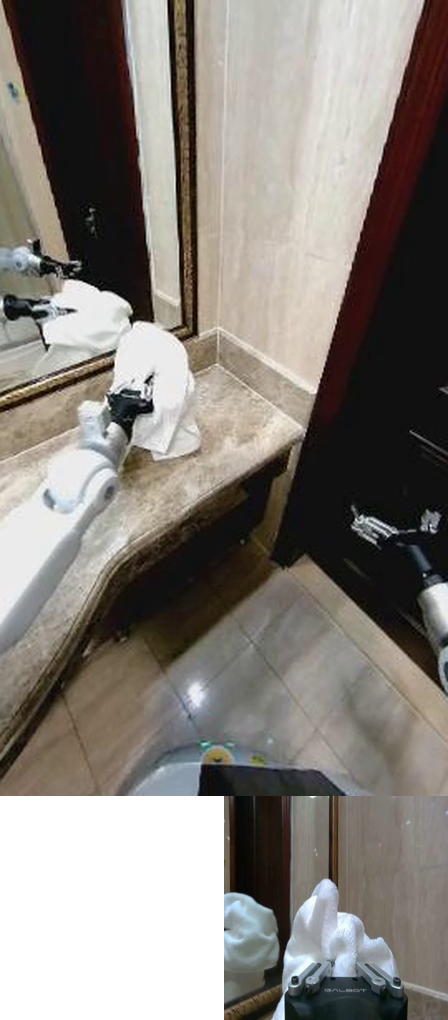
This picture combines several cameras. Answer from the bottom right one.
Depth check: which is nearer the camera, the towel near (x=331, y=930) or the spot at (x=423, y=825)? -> towel near (x=331, y=930)
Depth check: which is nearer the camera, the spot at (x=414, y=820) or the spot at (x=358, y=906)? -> spot at (x=414, y=820)
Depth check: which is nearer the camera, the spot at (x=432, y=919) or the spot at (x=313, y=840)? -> spot at (x=432, y=919)
